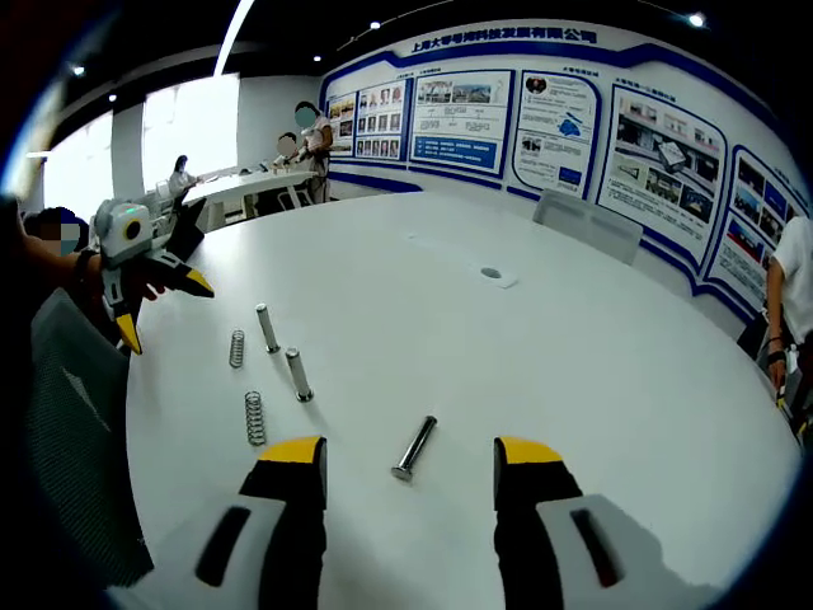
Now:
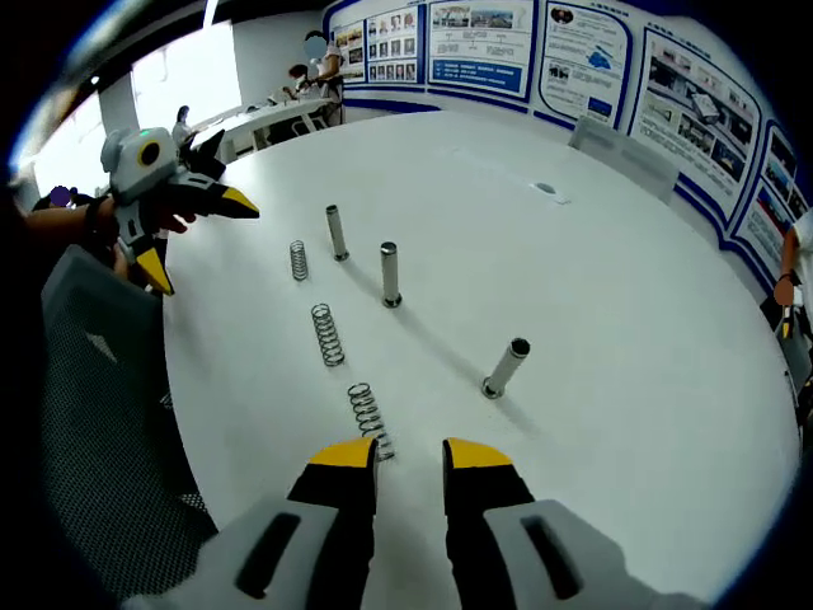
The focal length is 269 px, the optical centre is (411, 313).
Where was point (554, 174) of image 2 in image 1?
[505, 256]
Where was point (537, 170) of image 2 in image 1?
[489, 253]
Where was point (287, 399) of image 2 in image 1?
[215, 465]
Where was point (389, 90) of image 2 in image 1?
[373, 166]
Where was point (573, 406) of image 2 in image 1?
[472, 500]
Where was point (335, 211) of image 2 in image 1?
[266, 312]
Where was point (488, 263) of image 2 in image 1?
[407, 360]
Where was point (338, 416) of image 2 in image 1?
hidden
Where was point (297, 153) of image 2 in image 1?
[267, 233]
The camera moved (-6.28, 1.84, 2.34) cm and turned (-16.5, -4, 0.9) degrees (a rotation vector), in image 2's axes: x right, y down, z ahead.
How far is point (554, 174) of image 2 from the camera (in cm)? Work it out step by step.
Same point in image 1: (505, 256)
Lens distortion: too large to triangulate
Depth ~ 46.3 cm
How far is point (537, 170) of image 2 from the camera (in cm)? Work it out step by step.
Same point in image 1: (489, 253)
Lens distortion: too large to triangulate
Depth ~ 46.4 cm
